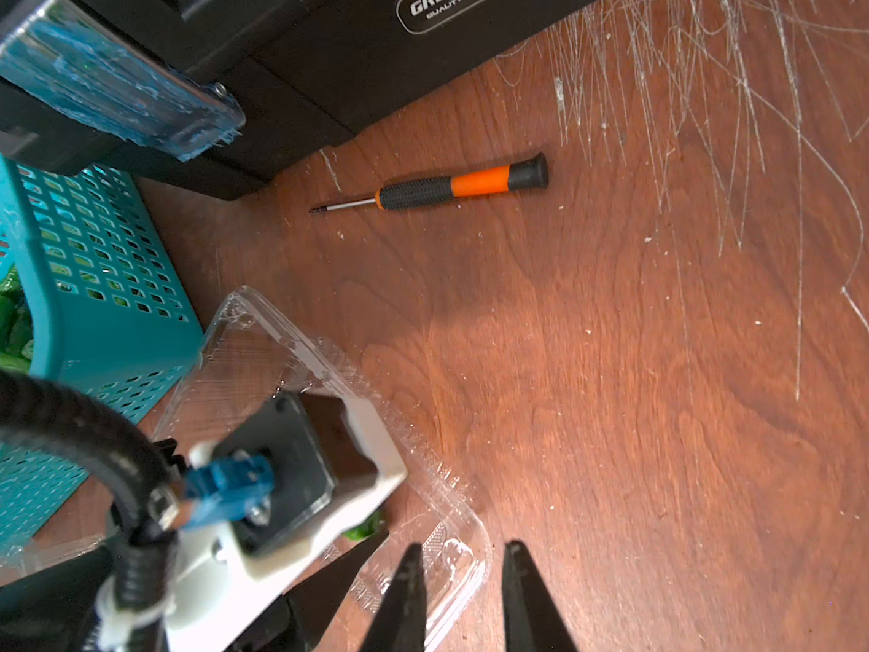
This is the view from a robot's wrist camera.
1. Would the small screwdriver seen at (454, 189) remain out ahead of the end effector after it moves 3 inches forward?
Yes
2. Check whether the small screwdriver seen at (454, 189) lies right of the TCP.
No
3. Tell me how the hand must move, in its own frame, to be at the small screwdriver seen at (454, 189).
0.5 inches to the left, 2.2 inches up, 6.3 inches forward
